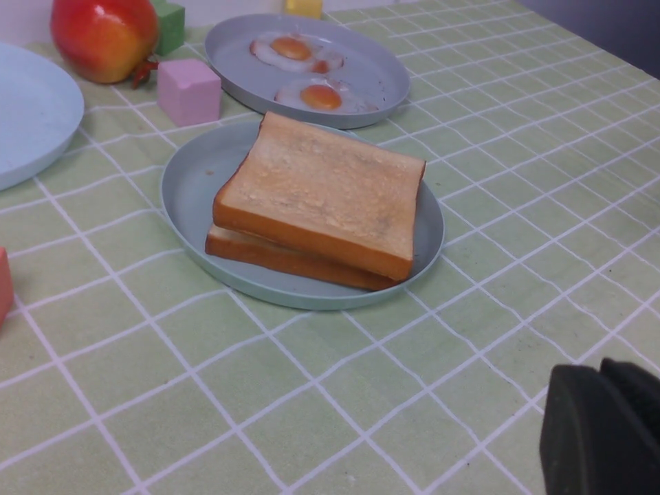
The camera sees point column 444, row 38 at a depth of 72.6 cm.
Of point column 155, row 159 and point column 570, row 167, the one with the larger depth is point column 570, row 167.
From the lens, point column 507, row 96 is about 63.8 cm away.
